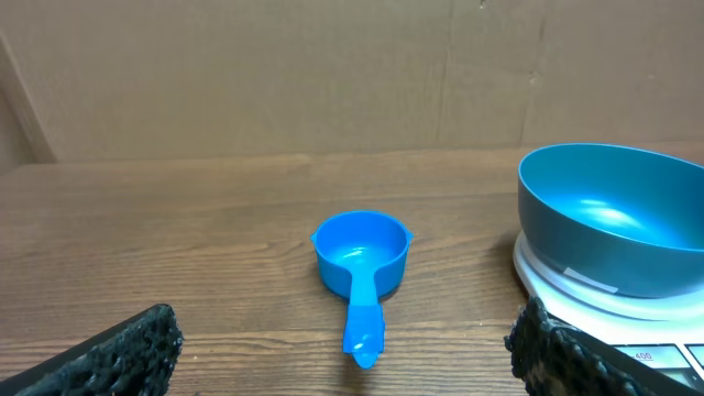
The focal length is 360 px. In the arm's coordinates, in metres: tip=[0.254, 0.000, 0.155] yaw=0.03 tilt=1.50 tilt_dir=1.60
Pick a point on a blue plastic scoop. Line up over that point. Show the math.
Blue plastic scoop: at (360, 238)
Going straight down, the gripper lands: below the picture
Error right in the picture: about 0.004 m
Error up in the picture: about 0.237 m
Picture right, in the arm's axes = (cos(yaw), sin(yaw)) = (cos(0.03), sin(0.03)) = (1.000, 0.030)
Picture up, in the arm's axes = (-sin(yaw), cos(yaw)) = (-0.030, 1.000)
Move = error right * picture right + error up * picture up = 0.004 * (1.000, 0.030) + 0.237 * (-0.030, 1.000) = (-0.003, 0.237) m
Target = tip + move = (0.254, 0.000) + (-0.003, 0.237) = (0.251, 0.237) m
Length of the move = sqrt((-0.003)^2 + 0.237^2) = 0.237 m
Lined up to begin with (within 0.02 m)? 0.237 >= 0.02, so no
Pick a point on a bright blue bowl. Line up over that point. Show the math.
Bright blue bowl: at (612, 197)
Going straight down, the gripper lands: below the picture
Error right in the picture: about 0.257 m
Error up in the picture: about 0.244 m
Picture right, in the arm's axes = (cos(yaw), sin(yaw)) = (cos(0.03), sin(0.03)) = (1.000, 0.030)
Picture up, in the arm's axes = (-sin(yaw), cos(yaw)) = (-0.030, 1.000)
Move = error right * picture right + error up * picture up = 0.257 * (1.000, 0.030) + 0.244 * (-0.030, 1.000) = (0.250, 0.252) m
Target = tip + move = (0.254, 0.000) + (0.250, 0.252) = (0.504, 0.252) m
Length of the move = sqrt(0.250^2 + 0.252^2) = 0.355 m
Lined up to begin with (within 0.02 m)? 0.355 >= 0.02, so no
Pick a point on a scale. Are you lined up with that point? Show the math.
Scale: at (651, 328)
Going straight down, the gripper lands: below the picture
Error right in the picture: about 0.219 m
Error up in the picture: about 0.114 m
Picture right, in the arm's axes = (cos(yaw), sin(yaw)) = (cos(0.03), sin(0.03)) = (1.000, 0.030)
Picture up, in the arm's axes = (-sin(yaw), cos(yaw)) = (-0.030, 1.000)
Move = error right * picture right + error up * picture up = 0.219 * (1.000, 0.030) + 0.114 * (-0.030, 1.000) = (0.216, 0.121) m
Target = tip + move = (0.254, 0.000) + (0.216, 0.121) = (0.470, 0.121) m
Length of the move = sqrt(0.216^2 + 0.121^2) = 0.248 m
Lined up (within 0.02 m)? 0.248 >= 0.02, so no
